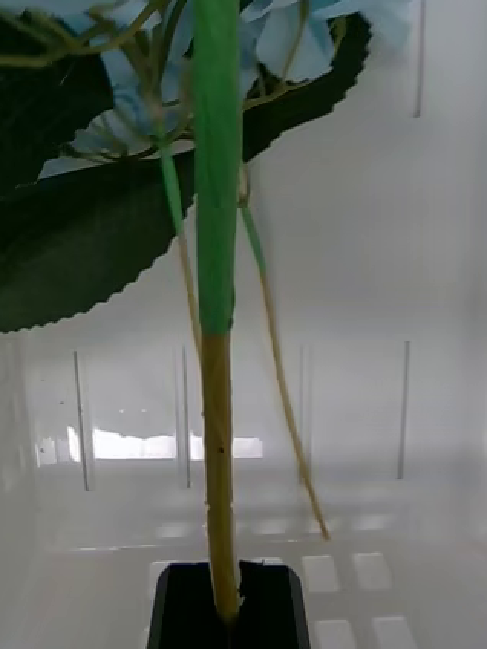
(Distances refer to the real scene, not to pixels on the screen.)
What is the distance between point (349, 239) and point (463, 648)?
18.1 centimetres

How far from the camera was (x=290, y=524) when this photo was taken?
317mm

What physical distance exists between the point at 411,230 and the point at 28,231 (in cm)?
17.0

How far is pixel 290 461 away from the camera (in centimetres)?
30.8

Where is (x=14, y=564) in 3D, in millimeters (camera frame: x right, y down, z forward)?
(-105, 110, 279)

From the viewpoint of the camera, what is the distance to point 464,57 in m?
0.255

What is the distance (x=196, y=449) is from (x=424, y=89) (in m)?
0.199

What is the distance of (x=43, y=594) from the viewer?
28.6 cm

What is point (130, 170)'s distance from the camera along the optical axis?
20.1 centimetres

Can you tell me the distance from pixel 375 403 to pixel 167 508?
0.118 metres

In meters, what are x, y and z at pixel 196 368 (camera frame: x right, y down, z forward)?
(-0.022, 0.021, 0.291)

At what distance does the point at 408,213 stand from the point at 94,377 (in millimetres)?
166

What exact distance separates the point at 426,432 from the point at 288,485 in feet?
0.244

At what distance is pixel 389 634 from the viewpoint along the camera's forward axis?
0.270 m

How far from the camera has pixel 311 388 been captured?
296 millimetres

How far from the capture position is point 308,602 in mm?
285

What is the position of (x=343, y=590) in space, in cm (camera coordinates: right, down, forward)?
(4.7, 12.4, 29.1)

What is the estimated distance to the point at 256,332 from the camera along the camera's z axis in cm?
28.7
